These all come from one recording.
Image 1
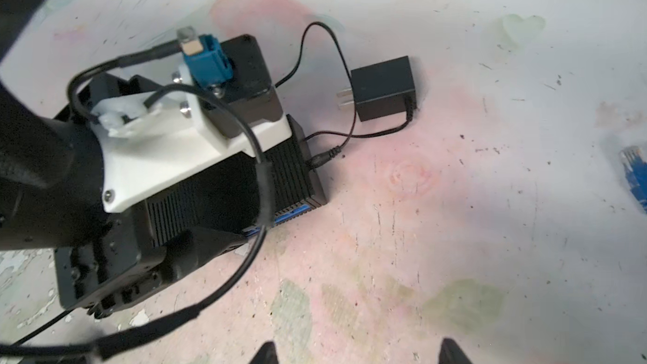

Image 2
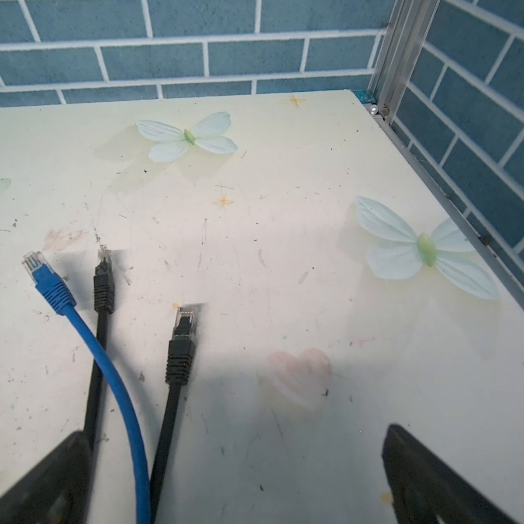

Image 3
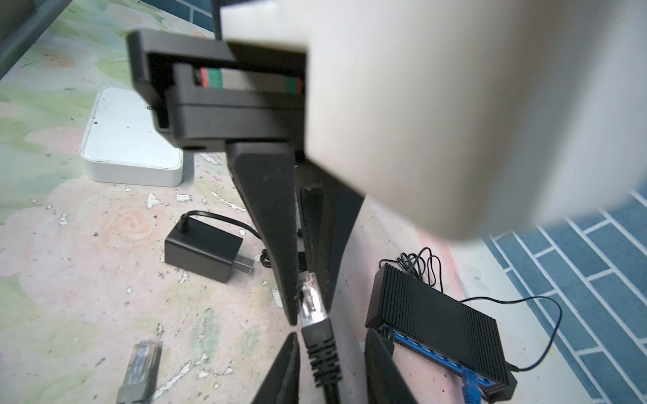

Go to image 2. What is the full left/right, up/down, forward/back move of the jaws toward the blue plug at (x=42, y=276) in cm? left by 11.2, then up by 0.7, then forward by 9.7
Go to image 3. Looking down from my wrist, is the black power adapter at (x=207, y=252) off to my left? Yes
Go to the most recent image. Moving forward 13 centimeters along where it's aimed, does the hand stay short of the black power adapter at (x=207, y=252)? No
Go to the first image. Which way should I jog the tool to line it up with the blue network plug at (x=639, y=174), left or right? right
